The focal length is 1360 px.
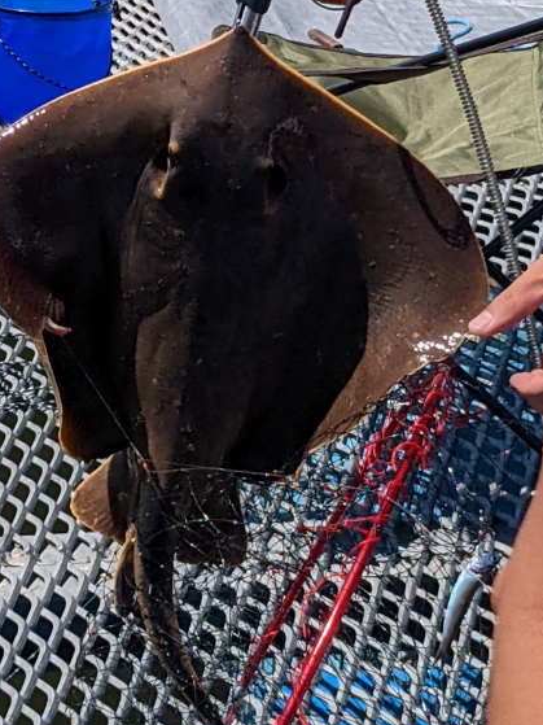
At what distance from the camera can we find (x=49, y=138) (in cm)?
214

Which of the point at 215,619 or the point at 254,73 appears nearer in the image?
the point at 254,73

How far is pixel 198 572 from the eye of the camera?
2.64 m

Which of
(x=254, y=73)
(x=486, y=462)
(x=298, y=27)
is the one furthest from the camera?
(x=298, y=27)

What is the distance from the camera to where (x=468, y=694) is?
100 inches

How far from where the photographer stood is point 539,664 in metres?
1.06

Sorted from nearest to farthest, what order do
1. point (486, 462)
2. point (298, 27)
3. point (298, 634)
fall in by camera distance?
point (298, 634) < point (486, 462) < point (298, 27)

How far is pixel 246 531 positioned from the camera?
2.44 metres

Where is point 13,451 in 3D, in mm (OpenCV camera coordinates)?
(-572, 198, 3008)

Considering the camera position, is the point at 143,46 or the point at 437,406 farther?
the point at 143,46

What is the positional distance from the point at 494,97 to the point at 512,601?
2.61 metres

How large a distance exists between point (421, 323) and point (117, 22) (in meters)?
2.50

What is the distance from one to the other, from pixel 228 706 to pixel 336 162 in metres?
0.96

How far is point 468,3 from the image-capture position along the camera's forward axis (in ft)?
14.7

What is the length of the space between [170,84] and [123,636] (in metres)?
1.08

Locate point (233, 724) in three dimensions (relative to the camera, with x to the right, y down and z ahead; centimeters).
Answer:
(-7, 62, 240)

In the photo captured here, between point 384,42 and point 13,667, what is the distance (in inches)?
97.1

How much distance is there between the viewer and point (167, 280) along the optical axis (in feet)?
7.14

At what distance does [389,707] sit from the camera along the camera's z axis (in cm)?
250

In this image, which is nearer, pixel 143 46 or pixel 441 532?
pixel 441 532

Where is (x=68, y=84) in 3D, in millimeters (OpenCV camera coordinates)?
(-560, -765, 3680)

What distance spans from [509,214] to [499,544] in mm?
1255

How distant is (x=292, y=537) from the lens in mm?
2660
